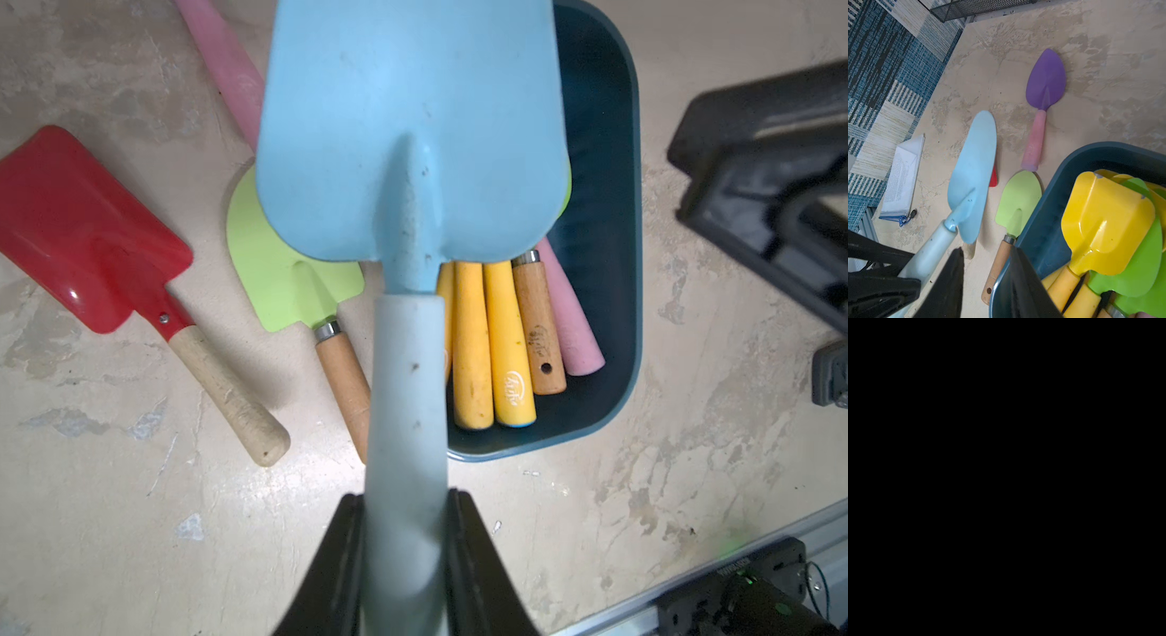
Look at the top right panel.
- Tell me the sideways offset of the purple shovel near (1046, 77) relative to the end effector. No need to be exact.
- Right: 110 mm
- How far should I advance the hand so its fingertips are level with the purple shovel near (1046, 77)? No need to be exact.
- ~295 mm
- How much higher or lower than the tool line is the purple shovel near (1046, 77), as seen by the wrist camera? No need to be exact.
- Up: 63 mm
